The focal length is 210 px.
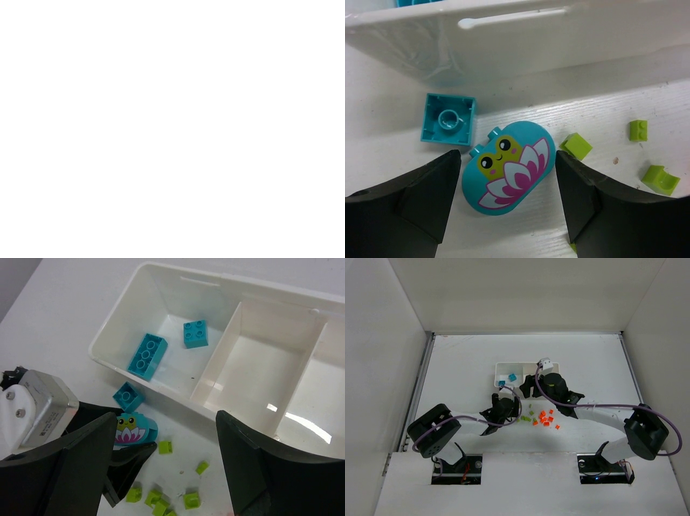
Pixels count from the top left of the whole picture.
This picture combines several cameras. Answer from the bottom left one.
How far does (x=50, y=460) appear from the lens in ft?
0.232

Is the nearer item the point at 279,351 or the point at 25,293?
the point at 279,351

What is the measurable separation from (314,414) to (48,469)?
0.259 m

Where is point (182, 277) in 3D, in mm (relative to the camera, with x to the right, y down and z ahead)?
(10, -132, 250)

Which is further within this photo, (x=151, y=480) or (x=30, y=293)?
(x=30, y=293)

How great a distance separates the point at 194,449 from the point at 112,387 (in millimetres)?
160

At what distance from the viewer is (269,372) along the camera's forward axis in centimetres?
26.3

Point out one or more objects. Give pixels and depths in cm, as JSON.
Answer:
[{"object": "small teal brick", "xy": [195, 333], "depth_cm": 29.2}, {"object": "long teal brick", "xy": [146, 356], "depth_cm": 31.7}]

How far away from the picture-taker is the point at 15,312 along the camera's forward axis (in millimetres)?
478

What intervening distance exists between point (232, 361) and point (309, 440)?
12.8 centimetres

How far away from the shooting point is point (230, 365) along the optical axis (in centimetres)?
28.0

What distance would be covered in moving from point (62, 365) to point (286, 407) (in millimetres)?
365

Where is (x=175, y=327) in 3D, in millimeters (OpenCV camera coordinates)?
(3, -93, 328)

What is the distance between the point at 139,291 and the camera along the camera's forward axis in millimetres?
276

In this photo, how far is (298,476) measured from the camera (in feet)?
0.169

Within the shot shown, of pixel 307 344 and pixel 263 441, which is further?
pixel 307 344

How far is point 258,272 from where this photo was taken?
0.311 m

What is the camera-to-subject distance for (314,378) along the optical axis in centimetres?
24.5
